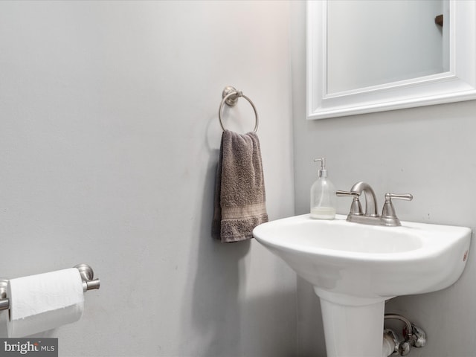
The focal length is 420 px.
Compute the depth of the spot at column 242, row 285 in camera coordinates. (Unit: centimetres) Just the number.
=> 138
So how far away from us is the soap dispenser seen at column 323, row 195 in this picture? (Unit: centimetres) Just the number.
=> 134
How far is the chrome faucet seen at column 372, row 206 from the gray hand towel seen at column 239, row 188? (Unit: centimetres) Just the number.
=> 41
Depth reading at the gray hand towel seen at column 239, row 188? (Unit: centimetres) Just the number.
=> 126
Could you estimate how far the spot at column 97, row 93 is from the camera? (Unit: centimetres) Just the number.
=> 105
